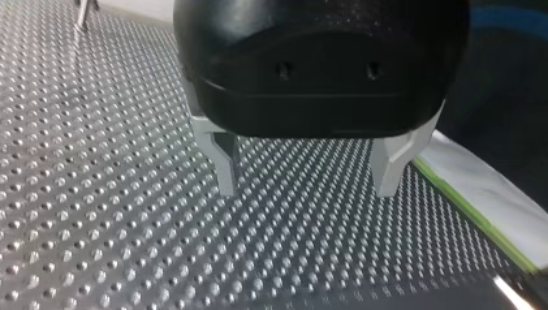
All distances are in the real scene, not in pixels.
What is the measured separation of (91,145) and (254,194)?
0.554ft

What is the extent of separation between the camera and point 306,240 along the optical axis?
1.313 feet

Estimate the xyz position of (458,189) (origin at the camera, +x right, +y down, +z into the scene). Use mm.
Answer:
(335, 63, 715)

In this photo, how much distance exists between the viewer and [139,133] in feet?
1.426

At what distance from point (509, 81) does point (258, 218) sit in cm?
77.0

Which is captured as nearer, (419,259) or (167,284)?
(167,284)

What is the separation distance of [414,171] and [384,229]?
24.8cm

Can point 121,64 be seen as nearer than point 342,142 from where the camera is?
Yes

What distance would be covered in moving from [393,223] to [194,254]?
287 millimetres

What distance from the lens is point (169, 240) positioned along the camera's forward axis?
32.5cm

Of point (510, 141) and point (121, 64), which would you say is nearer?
point (121, 64)

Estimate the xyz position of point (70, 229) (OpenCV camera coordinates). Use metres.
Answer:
(-0.150, 0.055, 0.293)

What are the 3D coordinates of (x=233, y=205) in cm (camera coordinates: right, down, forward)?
(-4.1, 5.1, 39.9)

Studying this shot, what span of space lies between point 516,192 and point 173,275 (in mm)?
831

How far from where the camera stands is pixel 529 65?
2.803 feet

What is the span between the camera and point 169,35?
2.429 feet

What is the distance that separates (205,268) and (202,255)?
0.013 m

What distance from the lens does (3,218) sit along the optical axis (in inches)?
10.95

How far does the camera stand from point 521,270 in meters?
0.551

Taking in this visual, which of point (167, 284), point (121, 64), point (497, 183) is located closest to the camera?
point (167, 284)

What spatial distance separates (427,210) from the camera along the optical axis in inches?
22.99

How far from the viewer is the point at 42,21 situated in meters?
0.563

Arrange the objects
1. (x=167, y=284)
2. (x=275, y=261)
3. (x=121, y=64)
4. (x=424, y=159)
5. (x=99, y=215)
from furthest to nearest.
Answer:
1. (x=424, y=159)
2. (x=121, y=64)
3. (x=275, y=261)
4. (x=99, y=215)
5. (x=167, y=284)
